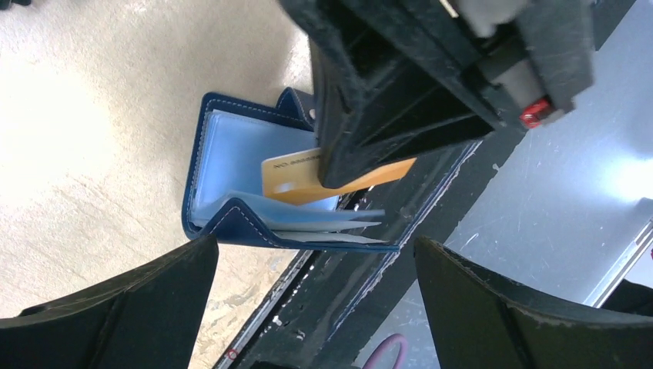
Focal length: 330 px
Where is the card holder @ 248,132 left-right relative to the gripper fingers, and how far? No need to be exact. Around 4cm to the left.
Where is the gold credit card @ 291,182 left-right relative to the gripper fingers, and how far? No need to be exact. Around 1cm to the left.
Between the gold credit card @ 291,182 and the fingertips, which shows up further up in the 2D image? In the 2D image, the gold credit card @ 291,182 appears further up.
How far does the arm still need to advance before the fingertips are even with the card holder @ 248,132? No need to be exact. Roughly 7cm.
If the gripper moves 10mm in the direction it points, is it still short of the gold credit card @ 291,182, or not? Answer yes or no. Yes.
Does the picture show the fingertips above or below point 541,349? The fingertips appear above point 541,349 in the picture.
